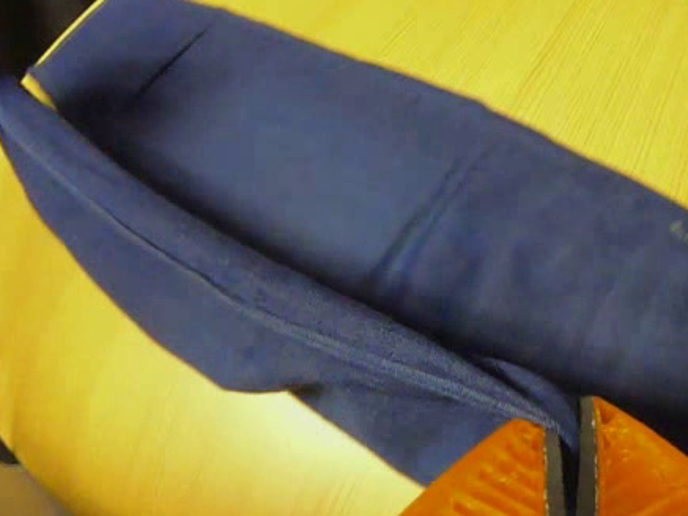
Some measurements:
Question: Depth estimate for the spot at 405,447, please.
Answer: 23.5 centimeters

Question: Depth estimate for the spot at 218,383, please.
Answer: 29.7 centimeters

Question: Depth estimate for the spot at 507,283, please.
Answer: 26.0 centimeters

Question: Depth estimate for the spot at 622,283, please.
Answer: 23.7 centimeters

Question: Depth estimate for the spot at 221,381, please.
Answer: 29.5 centimeters

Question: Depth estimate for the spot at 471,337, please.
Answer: 25.9 centimeters

